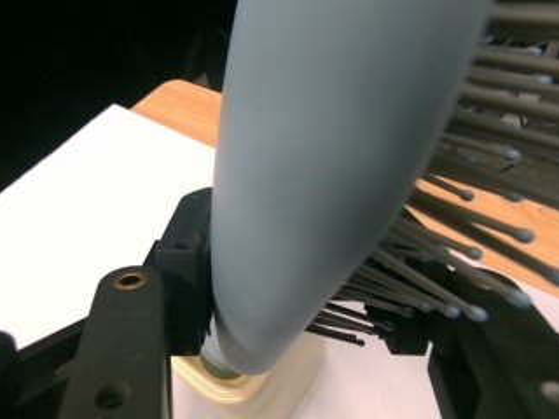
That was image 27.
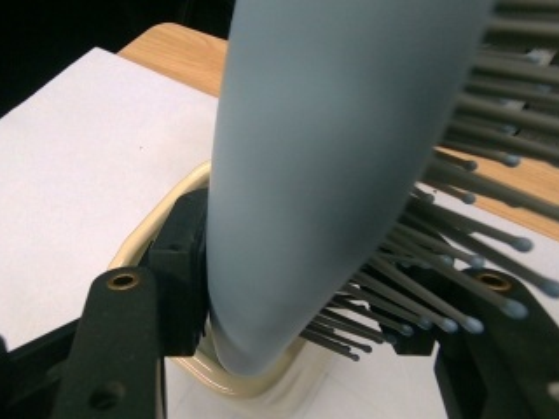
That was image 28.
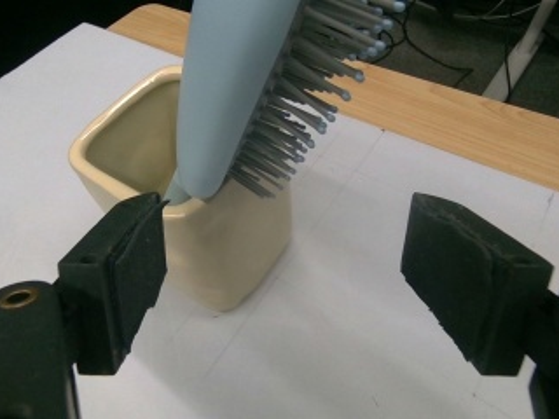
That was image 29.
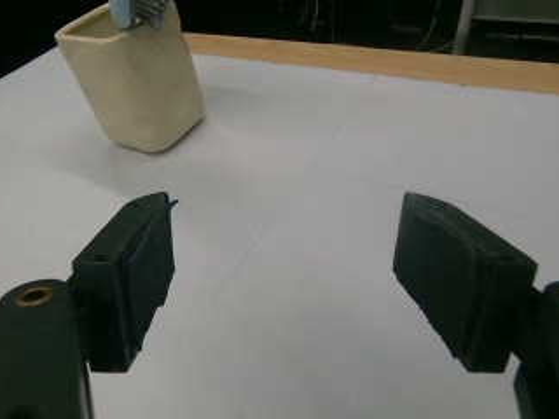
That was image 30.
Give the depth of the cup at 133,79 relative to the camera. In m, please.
0.282
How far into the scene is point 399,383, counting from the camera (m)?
0.185
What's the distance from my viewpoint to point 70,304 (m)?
0.063
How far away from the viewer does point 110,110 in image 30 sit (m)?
0.310
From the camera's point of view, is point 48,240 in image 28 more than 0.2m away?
yes
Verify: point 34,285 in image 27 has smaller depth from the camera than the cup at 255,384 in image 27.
no
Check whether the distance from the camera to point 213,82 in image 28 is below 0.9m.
yes
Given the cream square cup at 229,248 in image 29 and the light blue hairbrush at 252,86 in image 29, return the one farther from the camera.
cream square cup
